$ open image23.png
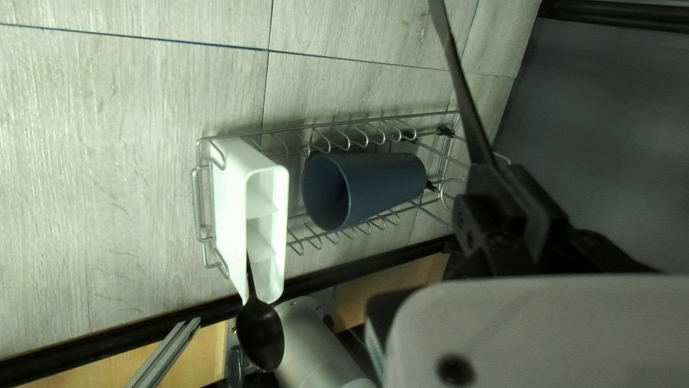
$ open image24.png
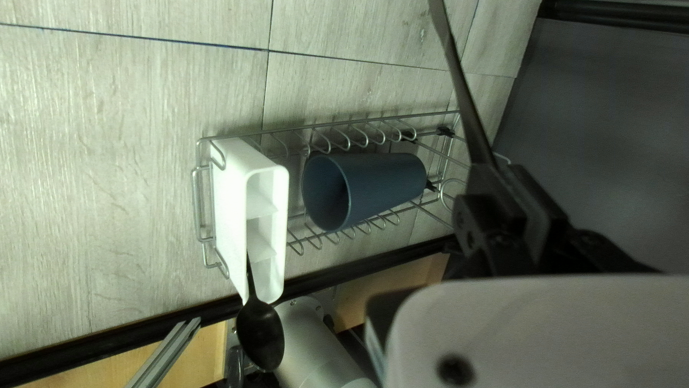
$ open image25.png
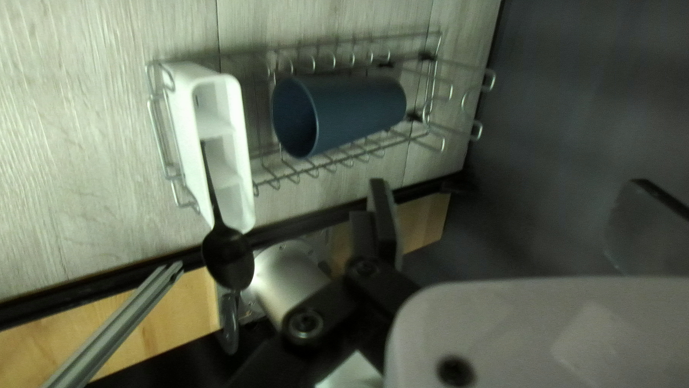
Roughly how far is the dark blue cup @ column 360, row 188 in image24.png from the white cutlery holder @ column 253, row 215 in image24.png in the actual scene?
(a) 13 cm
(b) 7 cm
a
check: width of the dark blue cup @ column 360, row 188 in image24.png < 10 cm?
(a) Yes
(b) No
a
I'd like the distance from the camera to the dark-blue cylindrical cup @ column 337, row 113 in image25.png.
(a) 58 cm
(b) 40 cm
b
